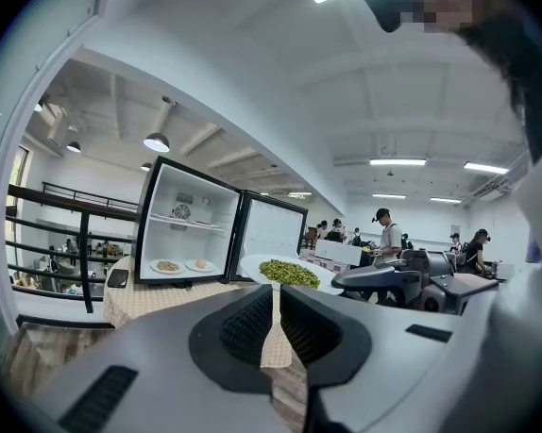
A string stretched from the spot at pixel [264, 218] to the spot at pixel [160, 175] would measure 0.50m.
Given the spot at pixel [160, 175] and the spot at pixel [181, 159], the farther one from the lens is the spot at pixel [181, 159].
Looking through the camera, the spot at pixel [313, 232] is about 4.79m away.
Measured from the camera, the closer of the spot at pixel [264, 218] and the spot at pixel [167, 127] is the spot at pixel [264, 218].
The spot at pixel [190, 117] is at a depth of 3.06m.
